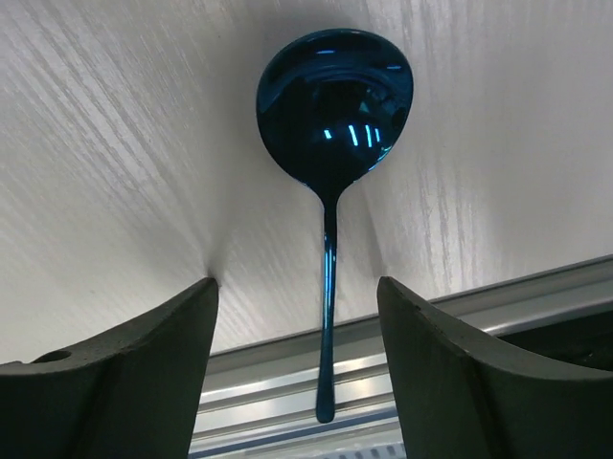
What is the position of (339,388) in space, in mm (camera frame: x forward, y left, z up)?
(204, -18, -85)

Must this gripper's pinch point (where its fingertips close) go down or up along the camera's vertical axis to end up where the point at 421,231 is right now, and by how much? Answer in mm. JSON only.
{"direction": "up", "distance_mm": 20}

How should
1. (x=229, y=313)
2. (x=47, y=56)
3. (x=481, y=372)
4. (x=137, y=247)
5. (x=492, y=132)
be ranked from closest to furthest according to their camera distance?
(x=481, y=372)
(x=47, y=56)
(x=492, y=132)
(x=137, y=247)
(x=229, y=313)

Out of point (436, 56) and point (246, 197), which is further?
point (246, 197)

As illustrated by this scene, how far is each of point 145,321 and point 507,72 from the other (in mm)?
120

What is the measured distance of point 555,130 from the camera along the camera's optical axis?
11.7 cm

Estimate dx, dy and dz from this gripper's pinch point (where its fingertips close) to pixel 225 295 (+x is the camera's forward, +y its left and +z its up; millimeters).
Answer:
(6, 30, -6)

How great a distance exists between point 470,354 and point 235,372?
0.145 m

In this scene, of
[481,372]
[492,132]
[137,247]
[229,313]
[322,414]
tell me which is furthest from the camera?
[322,414]

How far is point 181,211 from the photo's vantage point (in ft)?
0.419

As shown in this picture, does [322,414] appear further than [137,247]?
Yes

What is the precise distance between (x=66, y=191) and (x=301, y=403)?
0.161 m

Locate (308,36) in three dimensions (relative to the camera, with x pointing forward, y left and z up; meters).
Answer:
(0.092, -0.001, 0.048)

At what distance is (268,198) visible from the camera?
12.6 cm

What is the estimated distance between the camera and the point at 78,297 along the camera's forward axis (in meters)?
0.151

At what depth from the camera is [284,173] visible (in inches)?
4.76

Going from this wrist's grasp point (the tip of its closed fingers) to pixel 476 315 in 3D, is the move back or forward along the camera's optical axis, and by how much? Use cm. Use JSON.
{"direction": "forward", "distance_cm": 2.7}

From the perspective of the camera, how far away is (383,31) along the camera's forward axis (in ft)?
0.315

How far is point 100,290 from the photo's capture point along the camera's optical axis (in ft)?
0.488

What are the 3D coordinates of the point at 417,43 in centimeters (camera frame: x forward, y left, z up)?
(9.9, -2.9, 5.0)

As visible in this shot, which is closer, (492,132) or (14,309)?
(492,132)

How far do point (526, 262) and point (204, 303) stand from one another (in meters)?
0.129

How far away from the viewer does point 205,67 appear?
9.9 cm

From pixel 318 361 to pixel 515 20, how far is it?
160 mm

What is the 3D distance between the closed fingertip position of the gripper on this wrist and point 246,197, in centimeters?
4.3

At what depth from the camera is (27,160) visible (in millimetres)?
112

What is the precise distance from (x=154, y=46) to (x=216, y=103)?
20mm
